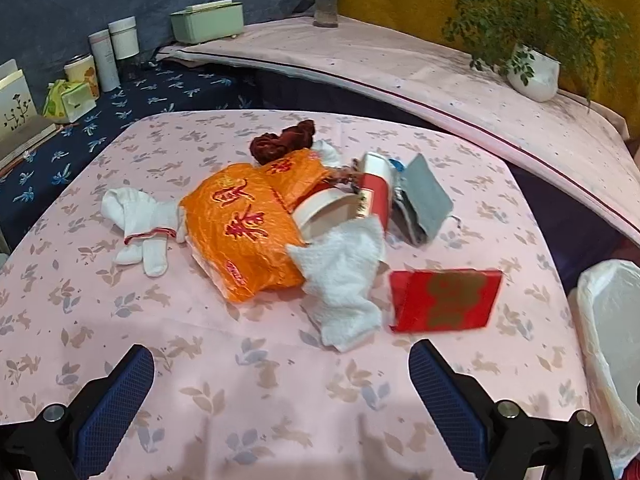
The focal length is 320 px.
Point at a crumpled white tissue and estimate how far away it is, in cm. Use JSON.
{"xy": [345, 278], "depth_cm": 21.8}
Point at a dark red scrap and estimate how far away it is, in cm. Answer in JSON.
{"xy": [283, 143], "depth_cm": 31.8}
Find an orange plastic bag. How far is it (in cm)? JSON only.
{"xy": [247, 226], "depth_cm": 25.7}
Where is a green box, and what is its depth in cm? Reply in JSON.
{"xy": [208, 22], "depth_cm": 71.5}
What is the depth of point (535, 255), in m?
0.28
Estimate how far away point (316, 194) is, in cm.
28.4
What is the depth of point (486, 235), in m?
0.30
